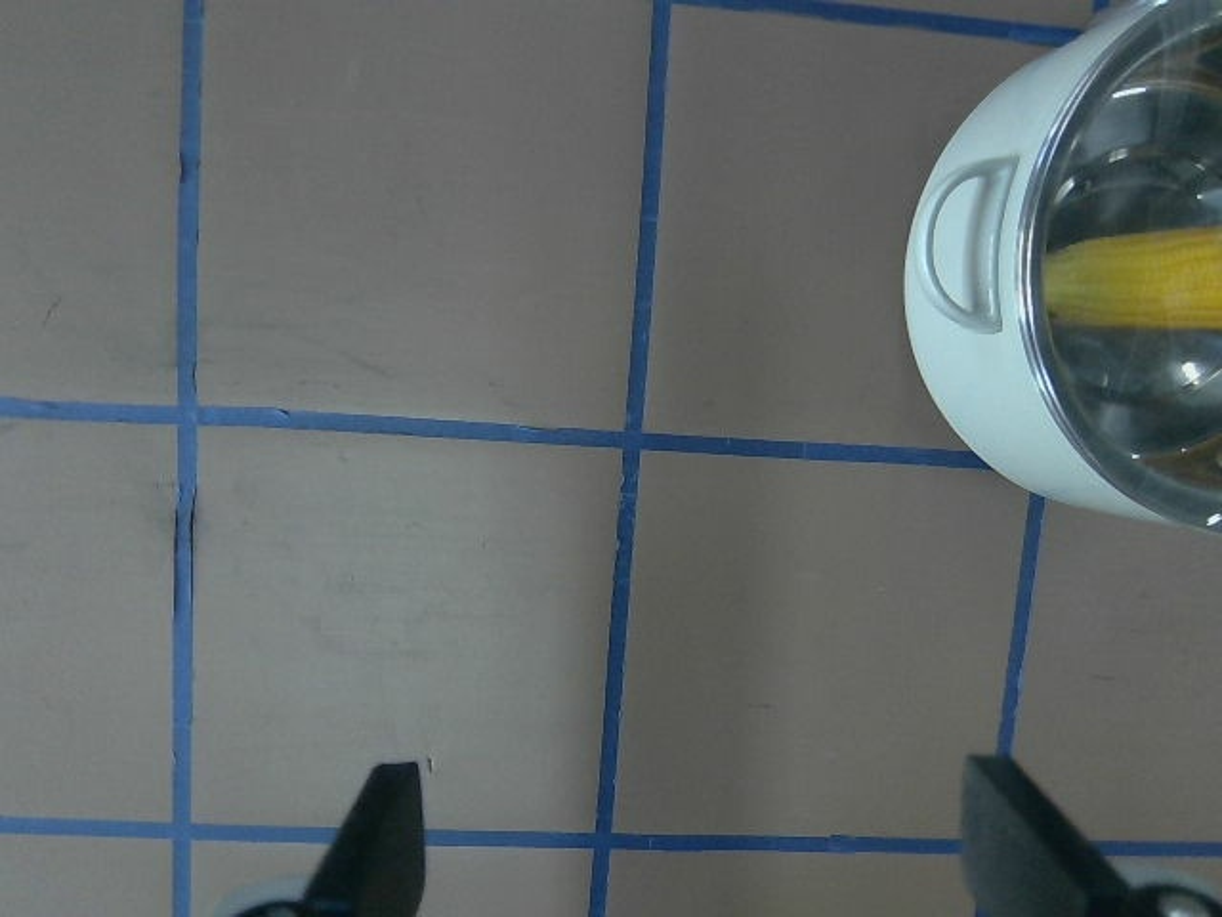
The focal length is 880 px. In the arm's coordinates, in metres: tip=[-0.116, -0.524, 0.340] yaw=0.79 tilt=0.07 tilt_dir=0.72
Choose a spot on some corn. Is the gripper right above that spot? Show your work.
Corn: pixel (1142, 277)
Going straight down, the gripper lands at: (594, 498)
Offset right in the picture ≈ 0.257 m
Offset up in the picture ≈ 0.111 m
Picture right, in the arm's axes = (cos(yaw), sin(yaw)) = (cos(0.79), sin(0.79)) = (0.704, 0.710)
Picture up, in the arm's axes = (-sin(yaw), cos(yaw)) = (-0.710, 0.704)
Move = offset right × picture right + offset up × picture up = 0.257 × (0.704, 0.710) + 0.111 × (-0.710, 0.704) = (0.102, 0.261) m
Target = tip + move = (-0.116, -0.524) + (0.102, 0.261) = (-0.014, -0.263) m
Distance to move = √(0.102² + 0.261²) = 0.280 m
Lined up (within 0.02 m)? 0.280 ≥ 0.02, so no
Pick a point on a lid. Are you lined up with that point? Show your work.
Lid: pixel (1121, 243)
Going straight down, the gripper lands at: (594, 498)
Offset right in the picture ≈ 0.252 m
Offset up in the picture ≈ 0.128 m
Picture right, in the arm's axes = (cos(yaw), sin(yaw)) = (cos(0.79), sin(0.79)) = (0.704, 0.710)
Picture up, in the arm's axes = (-sin(yaw), cos(yaw)) = (-0.710, 0.704)
Move = offset right × picture right + offset up × picture up = 0.252 × (0.704, 0.710) + 0.128 × (-0.710, 0.704) = (0.087, 0.269) m
Target = tip + move = (-0.116, -0.524) + (0.087, 0.269) = (-0.029, -0.255) m
Distance to move = √(0.087² + 0.269²) = 0.283 m
Lined up (within 0.02 m)? 0.283 ≥ 0.02, so no
